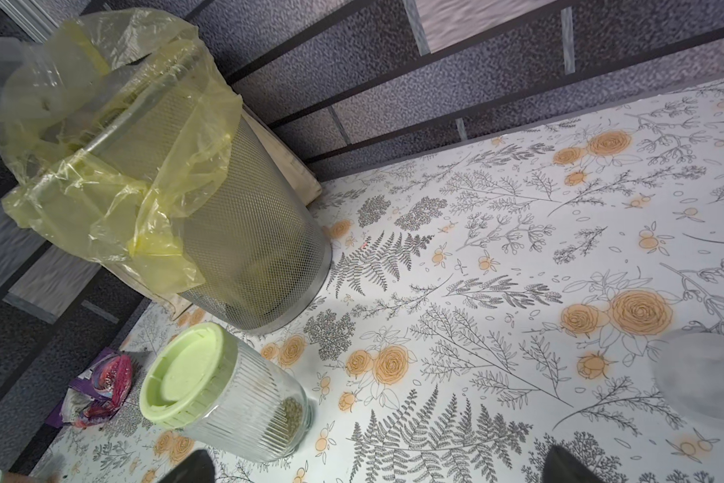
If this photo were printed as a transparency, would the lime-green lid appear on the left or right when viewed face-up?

left

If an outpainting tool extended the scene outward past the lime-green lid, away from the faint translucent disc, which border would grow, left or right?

left

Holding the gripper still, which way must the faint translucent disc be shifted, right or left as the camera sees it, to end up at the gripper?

left

